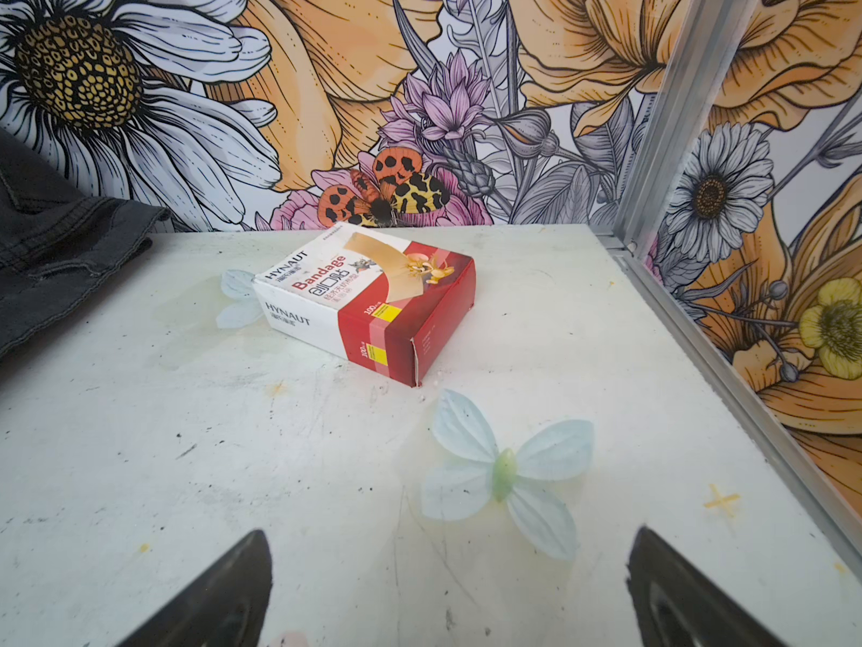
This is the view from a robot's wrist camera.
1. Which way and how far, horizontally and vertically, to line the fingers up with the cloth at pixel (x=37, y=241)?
That's 34 centimetres left and 2 centimetres up.
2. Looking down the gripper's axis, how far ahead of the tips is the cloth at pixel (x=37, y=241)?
25 centimetres along the approach axis.
